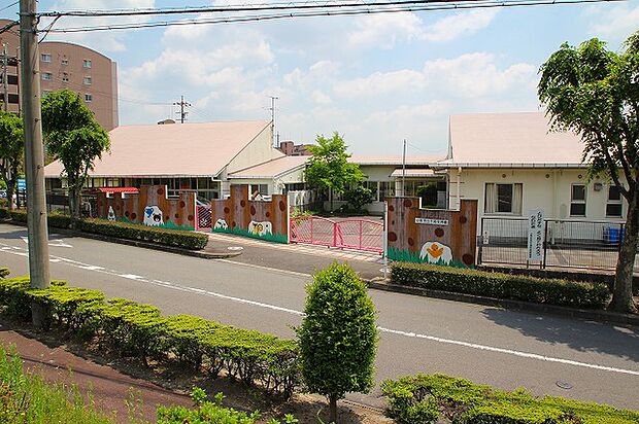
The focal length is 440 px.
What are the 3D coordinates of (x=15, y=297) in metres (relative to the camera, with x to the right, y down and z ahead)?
(-5.28, 1.50, 7.73)

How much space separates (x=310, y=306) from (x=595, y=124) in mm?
8058

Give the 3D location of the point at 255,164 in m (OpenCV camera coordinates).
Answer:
(-4.50, -3.35, 31.05)

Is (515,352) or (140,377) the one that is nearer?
(140,377)

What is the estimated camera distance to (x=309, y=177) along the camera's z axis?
3145 cm

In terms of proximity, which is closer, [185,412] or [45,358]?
[185,412]

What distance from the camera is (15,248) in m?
16.6

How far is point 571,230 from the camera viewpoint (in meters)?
15.9

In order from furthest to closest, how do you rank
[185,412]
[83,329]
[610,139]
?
[610,139], [83,329], [185,412]

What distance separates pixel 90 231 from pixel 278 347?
1793 cm

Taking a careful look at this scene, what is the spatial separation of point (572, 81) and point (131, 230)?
650 inches

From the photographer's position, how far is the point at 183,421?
3549 millimetres

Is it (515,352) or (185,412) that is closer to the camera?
(185,412)

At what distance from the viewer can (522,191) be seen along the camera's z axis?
59.4 feet

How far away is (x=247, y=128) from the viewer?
107 ft

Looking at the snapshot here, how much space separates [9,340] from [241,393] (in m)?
4.17

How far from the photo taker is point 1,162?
24703 millimetres

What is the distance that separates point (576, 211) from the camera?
17.9 meters

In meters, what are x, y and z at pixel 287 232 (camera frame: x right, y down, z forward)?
(-1.35, 0.83, 18.47)

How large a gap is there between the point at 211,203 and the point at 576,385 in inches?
680

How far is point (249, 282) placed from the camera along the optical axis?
1240cm

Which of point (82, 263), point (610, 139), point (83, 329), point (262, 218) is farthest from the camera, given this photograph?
point (262, 218)

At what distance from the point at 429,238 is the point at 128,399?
10519 millimetres
